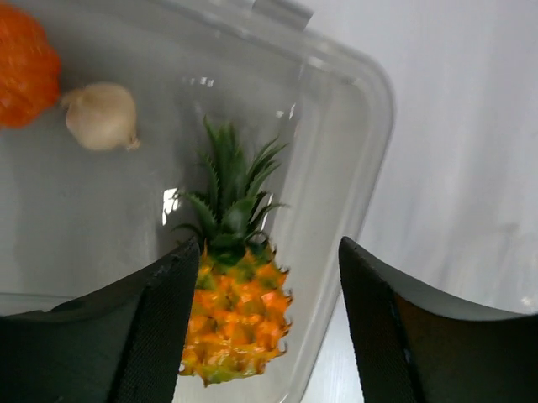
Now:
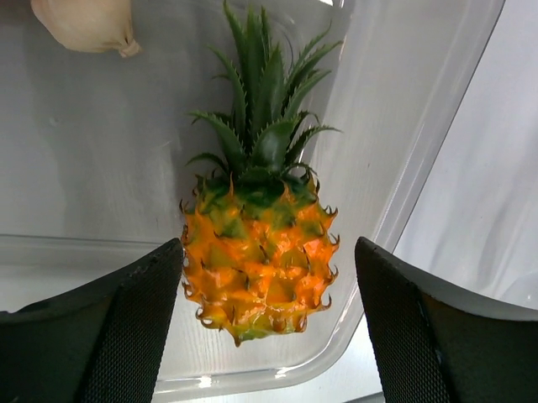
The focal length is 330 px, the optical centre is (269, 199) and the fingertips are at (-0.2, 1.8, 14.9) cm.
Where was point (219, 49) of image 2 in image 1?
[199, 147]
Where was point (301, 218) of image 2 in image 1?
[259, 274]
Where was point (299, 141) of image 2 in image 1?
[259, 215]
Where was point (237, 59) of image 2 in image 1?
[212, 154]
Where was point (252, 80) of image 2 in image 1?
[223, 169]
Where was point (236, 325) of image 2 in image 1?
[205, 366]
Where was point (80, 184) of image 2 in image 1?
[78, 248]
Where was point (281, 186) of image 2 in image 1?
[243, 249]
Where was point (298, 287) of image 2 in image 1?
[258, 332]
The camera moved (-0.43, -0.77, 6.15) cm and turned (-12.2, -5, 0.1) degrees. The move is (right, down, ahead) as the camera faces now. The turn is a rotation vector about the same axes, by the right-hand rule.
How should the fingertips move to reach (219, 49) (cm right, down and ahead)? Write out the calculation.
Match in image 1: (199, 147)
Lens distortion: small
With the camera's turn undone = (199, 147) rotated by (12.2, 5, -0.1) degrees = (225, 73)
Shift in y = 73 - 49 = 24 px
Pixels from centre = 73 - 199 = -126 px
Depth = (focal length * move down - pixels from centre * move ahead) / shift = (330 * (-0.77) - (-126) * 6.15) / 24 = (-254.1 - (-774.9)) / 24 = 520.8 / 24 = 21.7 cm
Right of the camera = (x - centre x) * depth / focal length = (219 - 269) * 21.7 / 330 = -3.3 cm
Down from the camera = (y - centre y) * depth / focal length = (49 - 199) * 21.7 / 330 = -9.9 cm
From the fingertips = (right, down, depth) - fingertips = (-3.3, -9.9, 21.7) - (-0.2, 1.8, 14.9) = (-3.1, -11.7, 6.8) cm
Between the fingers? no
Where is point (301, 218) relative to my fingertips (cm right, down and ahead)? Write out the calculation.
Match in image 1: (259, 274)
Lens distortion: small
With the camera's turn undone = (259, 274) rotated by (12.2, 5, -0.1) degrees = (288, 202)
Shift in y = 202 - 218 = -16 px
Pixels from centre = 202 - 199 = 3 px
Depth = (focal length * move down - pixels from centre * move ahead) / shift = (330 * (-0.77) - 3 * 6.15) / (-16) = (-254.1 - 18.45) / (-16) = -272.55 / (-16) = 17.0 cm
Right of the camera = (x - centre x) * depth / focal length = (301 - 269) * 17.0 / 330 = 1.6 cm
Down from the camera = (y - centre y) * depth / focal length = (218 - 199) * 17.0 / 330 = 1.0 cm
From the fingertips = (right, down, depth) - fingertips = (1.6, 1.0, 17.0) - (-0.2, 1.8, 14.9) = (1.8, -0.8, 2.1) cm
Between the fingers? no
